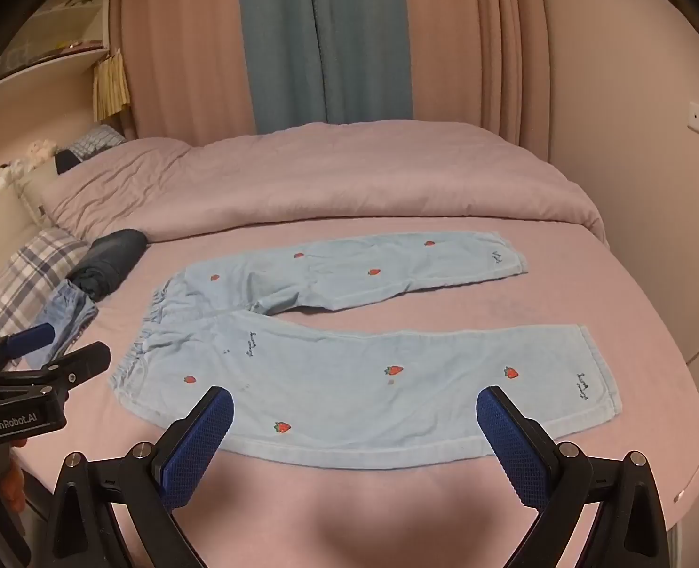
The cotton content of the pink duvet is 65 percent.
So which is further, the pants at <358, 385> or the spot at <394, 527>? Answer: the pants at <358, 385>
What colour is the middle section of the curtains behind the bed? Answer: It is a greyish blue.
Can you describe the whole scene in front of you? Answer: I see a bed with pink bedding, and a pair of light blue pants with small strawberries is spread out flat on it. A bunched-up duvet lies across the back, with curtains behind it. On the left are a plaid pillow and some rolled or folded clothing, and gripper fingers are visible at the bottom.
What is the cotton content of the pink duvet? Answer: 65 percent.
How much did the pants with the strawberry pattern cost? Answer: I can't tell what they cost from a photo.
